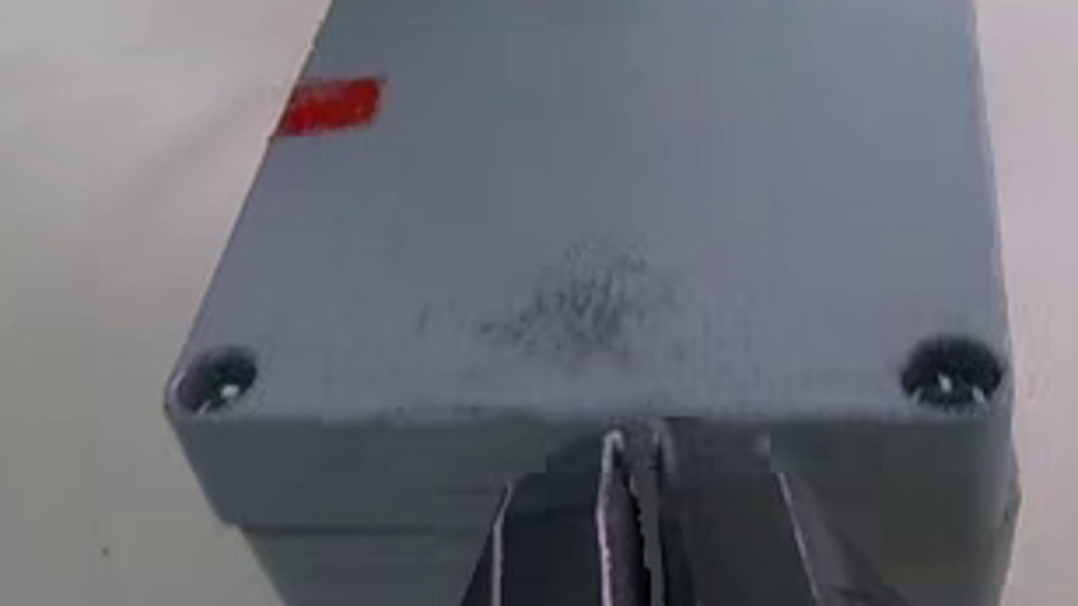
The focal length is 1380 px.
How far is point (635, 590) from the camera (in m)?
0.081
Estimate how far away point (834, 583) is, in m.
0.075
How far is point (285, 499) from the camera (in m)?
0.111
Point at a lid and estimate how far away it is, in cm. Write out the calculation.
Location: (617, 176)
Endpoints: (238, 221), (991, 216)
Apparent size = sqrt((991 - 238)^2 + (221 - 216)^2) = 753 px
True size ≈ 6.4 cm
Distance = focal length * true size / apparent size = 1380 * 6.4 / 753 = 11.7 cm
